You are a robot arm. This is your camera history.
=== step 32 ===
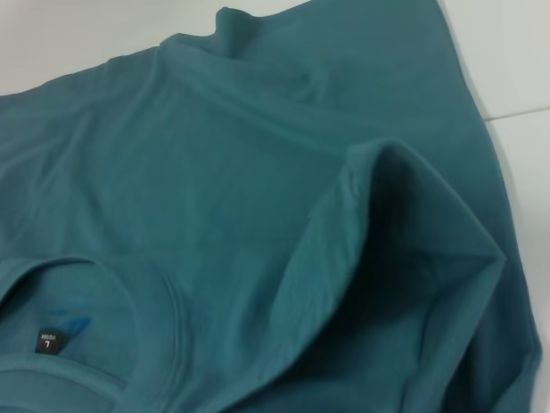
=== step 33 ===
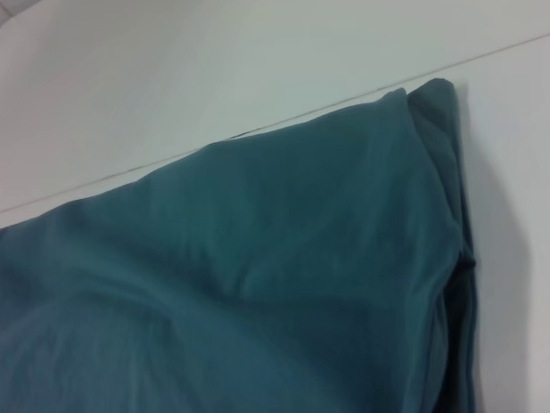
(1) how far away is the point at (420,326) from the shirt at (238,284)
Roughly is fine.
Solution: 11 cm
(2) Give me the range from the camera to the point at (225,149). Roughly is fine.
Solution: 41 cm
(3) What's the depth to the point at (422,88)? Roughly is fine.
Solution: 34 cm
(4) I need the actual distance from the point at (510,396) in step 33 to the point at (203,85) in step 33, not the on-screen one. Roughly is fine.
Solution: 38 cm
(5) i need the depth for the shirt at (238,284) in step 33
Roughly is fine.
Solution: 32 cm
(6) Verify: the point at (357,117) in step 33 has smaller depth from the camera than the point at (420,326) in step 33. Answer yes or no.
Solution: No
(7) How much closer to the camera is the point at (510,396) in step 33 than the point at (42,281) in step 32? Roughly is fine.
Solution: 15 cm
